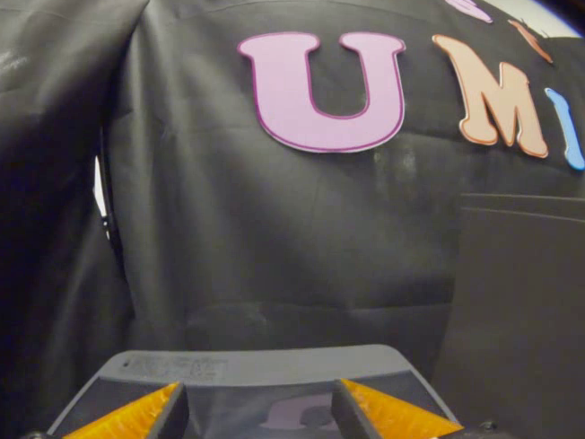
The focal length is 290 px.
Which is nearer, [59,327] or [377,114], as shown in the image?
[59,327]

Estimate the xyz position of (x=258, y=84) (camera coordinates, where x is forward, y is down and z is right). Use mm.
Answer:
(356, -210, -39)

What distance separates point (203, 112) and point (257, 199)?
0.156 metres

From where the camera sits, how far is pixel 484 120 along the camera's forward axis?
1.308ft

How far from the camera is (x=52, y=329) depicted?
0.806ft

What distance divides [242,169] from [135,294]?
250 millimetres

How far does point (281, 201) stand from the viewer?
0.381 meters

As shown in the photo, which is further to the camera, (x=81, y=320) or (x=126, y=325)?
(x=126, y=325)

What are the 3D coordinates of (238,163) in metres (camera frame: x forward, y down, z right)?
(0.371, -0.084, -0.068)

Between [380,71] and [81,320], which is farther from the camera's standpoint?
[380,71]

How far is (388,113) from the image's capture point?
0.369 metres

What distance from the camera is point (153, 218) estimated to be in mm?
358

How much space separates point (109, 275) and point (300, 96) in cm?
37.7

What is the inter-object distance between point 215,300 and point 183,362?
0.411 feet

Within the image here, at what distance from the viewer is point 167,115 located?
0.348 metres

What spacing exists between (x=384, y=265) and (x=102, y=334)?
0.407m

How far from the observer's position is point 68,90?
25.7 cm

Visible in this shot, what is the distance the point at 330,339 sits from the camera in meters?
0.396

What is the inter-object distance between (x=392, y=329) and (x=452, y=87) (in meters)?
0.463

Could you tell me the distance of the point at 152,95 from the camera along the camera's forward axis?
0.340 meters

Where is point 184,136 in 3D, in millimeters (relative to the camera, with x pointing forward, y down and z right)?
(355, -131, -137)
